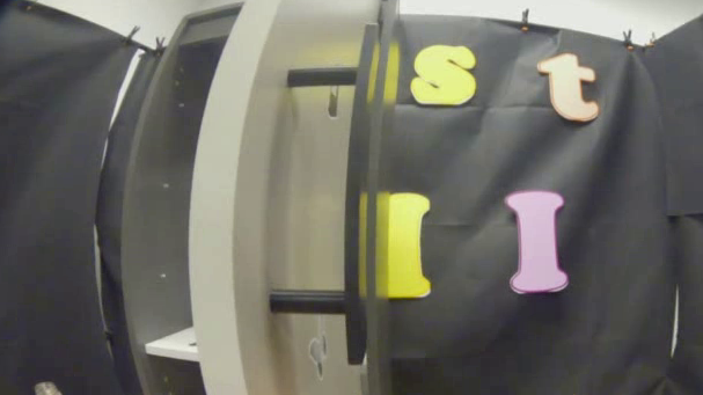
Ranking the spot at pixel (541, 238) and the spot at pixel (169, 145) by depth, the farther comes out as the spot at pixel (541, 238).
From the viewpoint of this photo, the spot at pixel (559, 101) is 95.1cm away.
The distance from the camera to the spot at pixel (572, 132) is 92.7cm.
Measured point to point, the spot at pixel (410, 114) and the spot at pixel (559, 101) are 44.5cm apart.
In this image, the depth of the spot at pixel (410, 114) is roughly 102.5cm.
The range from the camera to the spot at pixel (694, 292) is 62.3cm.
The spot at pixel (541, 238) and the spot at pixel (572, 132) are 37.9cm apart.
